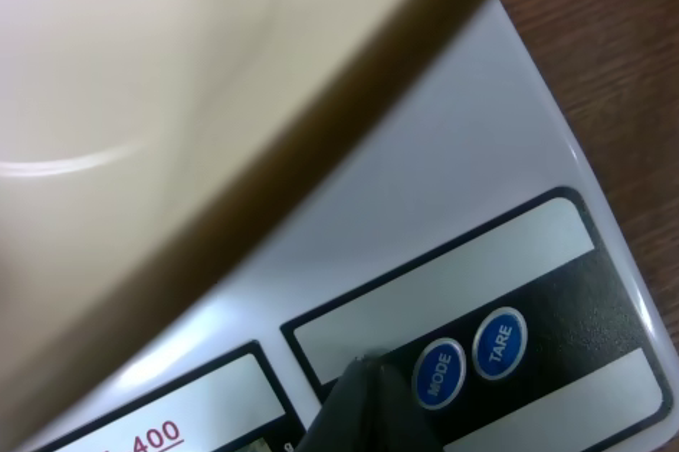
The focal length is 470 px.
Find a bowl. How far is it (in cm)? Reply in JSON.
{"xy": [62, 91], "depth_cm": 9.4}
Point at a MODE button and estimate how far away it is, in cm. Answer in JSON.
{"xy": [438, 373], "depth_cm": 9.8}
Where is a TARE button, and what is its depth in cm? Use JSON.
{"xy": [499, 343], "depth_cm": 9.8}
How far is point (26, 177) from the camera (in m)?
0.093
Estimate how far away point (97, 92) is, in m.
0.094
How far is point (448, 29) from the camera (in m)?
0.100
